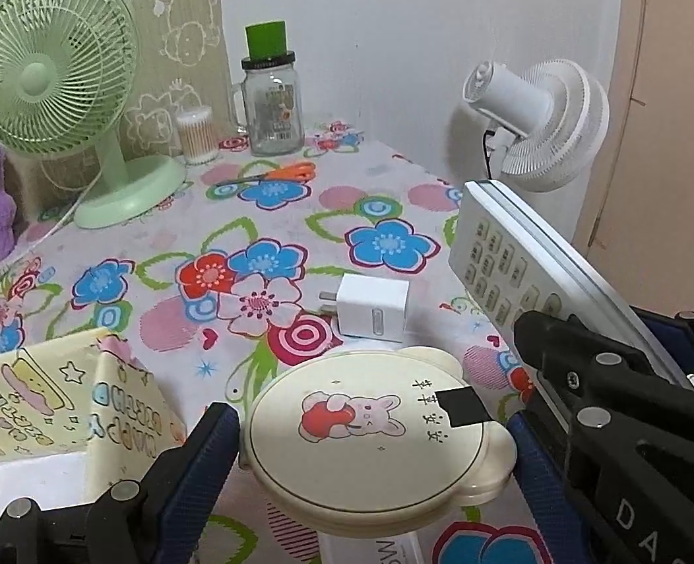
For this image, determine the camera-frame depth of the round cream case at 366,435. 10.9 centimetres
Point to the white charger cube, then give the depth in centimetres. 373,305, 25.9 centimetres
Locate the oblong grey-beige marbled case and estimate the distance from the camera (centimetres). no oblong grey-beige marbled case in view
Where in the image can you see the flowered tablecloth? 247,209
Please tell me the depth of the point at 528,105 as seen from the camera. 63.6 centimetres
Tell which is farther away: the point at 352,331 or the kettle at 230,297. kettle not visible
